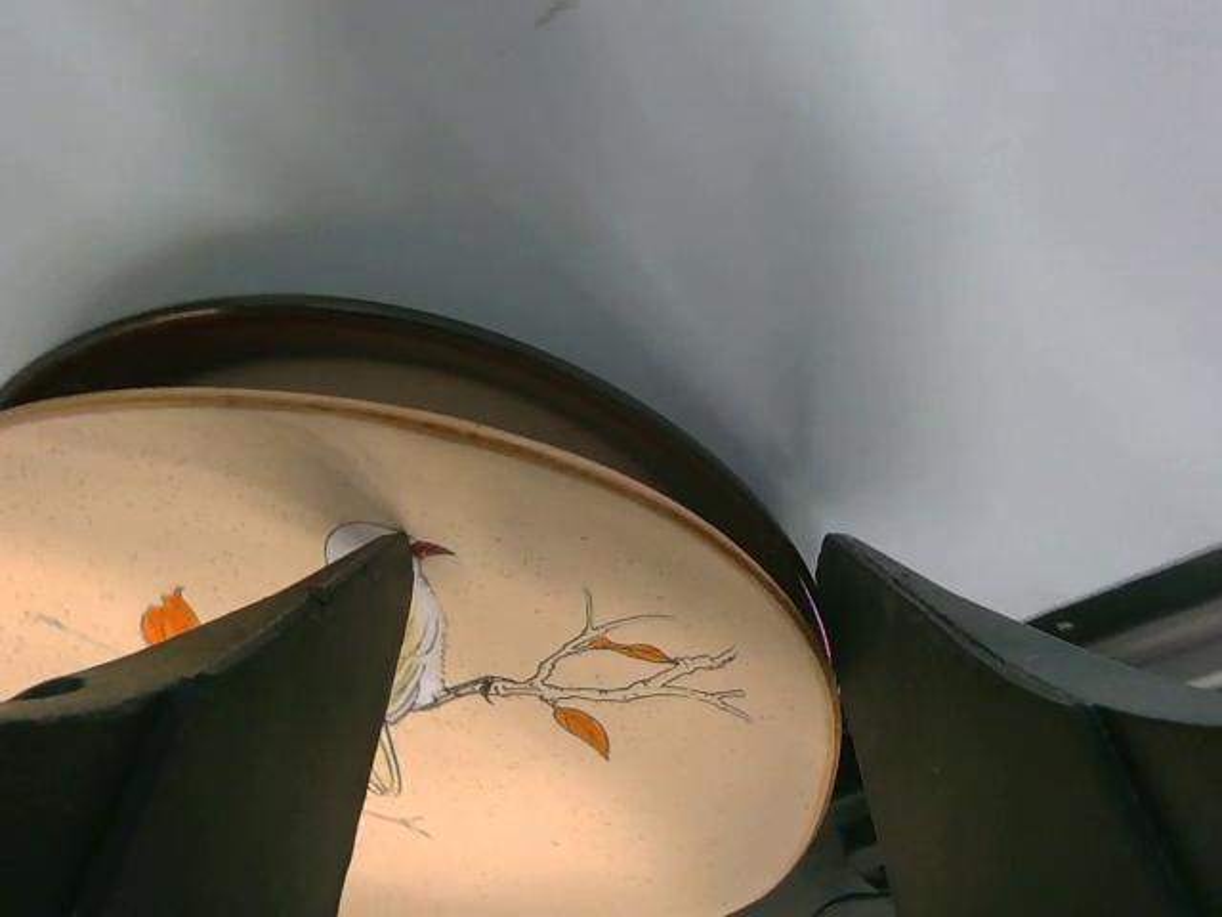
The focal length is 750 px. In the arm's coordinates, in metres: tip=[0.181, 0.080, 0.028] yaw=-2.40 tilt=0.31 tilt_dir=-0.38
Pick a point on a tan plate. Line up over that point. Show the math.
Tan plate: pixel (642, 768)
Spot straight below the gripper: (608, 534)
Gap right in the picture ≈ 0.009 m
Gap up in the picture ≈ -0.052 m
Picture right, in the arm's axes = (cos(yaw), sin(yaw)) = (cos(-2.40), sin(-2.40)) = (-0.737, -0.675)
Picture up, in the arm's axes = (-sin(yaw), cos(yaw)) = (0.675, -0.737)
Move = gap right × picture right + gap up × picture up = 0.009 × (-0.737, -0.675) + (-0.052) × (0.675, -0.737) = (-0.042, 0.032) m
Goal = tip + move = (0.181, 0.080) + (-0.042, 0.032) = (0.139, 0.112) m
Length of the move = √((-0.042)² + 0.032²) = 0.053 m
Lined up before the move (within 0.02 m)? 0.053 ≥ 0.02, so no
